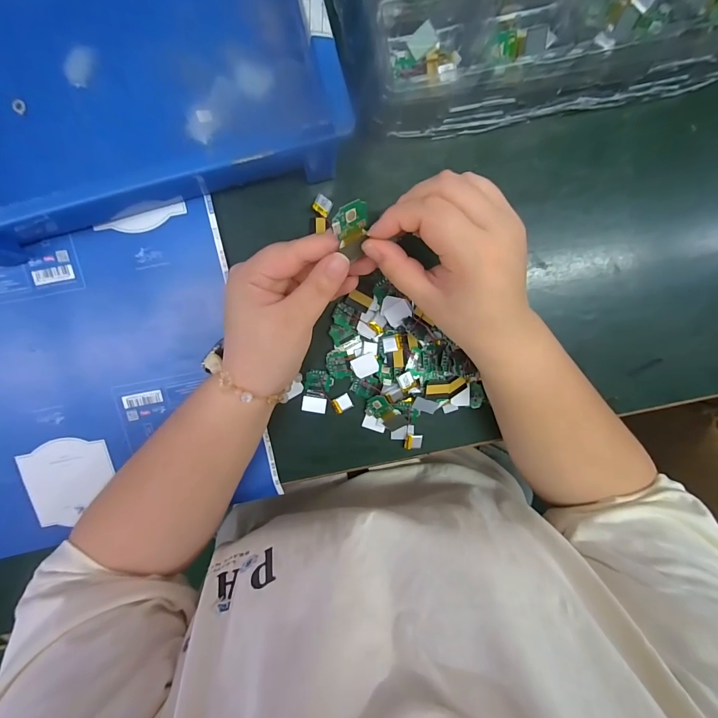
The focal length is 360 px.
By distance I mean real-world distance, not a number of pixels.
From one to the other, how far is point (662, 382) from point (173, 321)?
469 millimetres

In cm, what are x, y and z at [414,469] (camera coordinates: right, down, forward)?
(6.1, 12.1, 39.6)

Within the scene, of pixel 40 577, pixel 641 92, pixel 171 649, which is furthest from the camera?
pixel 641 92

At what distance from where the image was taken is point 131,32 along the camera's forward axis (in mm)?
275

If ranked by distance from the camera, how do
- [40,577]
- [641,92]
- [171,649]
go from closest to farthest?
1. [171,649]
2. [40,577]
3. [641,92]

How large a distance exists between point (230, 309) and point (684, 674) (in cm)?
32.0

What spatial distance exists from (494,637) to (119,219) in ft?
1.28

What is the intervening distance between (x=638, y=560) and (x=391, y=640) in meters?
0.18

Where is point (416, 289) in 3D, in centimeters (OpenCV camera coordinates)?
(3.6, -4.4, 23.2)

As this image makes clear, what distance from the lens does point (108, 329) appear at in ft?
1.00

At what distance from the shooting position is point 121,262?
293 mm

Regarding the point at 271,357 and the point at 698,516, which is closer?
the point at 271,357

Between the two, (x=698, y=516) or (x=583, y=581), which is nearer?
(x=583, y=581)

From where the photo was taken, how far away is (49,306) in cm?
29.8

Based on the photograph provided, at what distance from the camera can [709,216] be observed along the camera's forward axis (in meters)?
0.34

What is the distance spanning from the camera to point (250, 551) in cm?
26.9

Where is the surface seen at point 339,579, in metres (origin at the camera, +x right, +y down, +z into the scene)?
(-0.013, 0.140, 0.227)

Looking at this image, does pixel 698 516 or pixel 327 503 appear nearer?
pixel 698 516

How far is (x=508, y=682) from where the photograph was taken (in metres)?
0.18

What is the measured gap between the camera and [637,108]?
0.32 meters

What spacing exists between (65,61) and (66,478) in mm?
334

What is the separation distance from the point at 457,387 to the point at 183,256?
0.845 feet

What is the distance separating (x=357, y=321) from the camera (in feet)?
1.03
